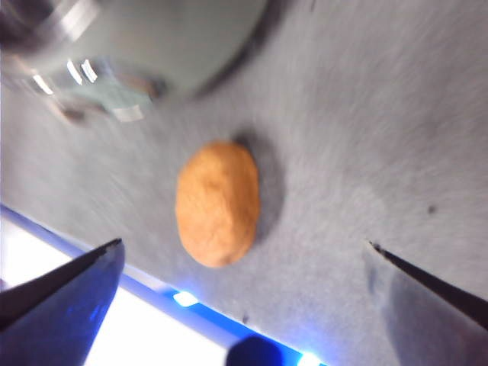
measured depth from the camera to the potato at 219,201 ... 239 mm
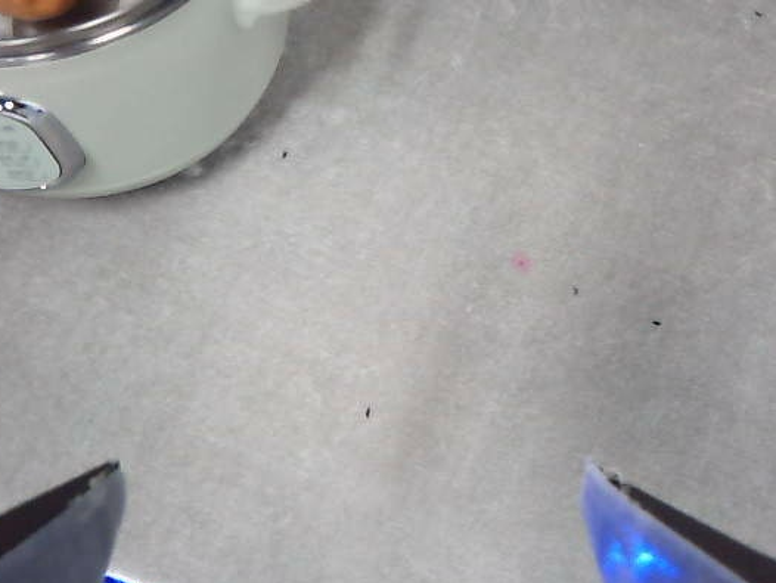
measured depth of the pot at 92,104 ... 293 mm
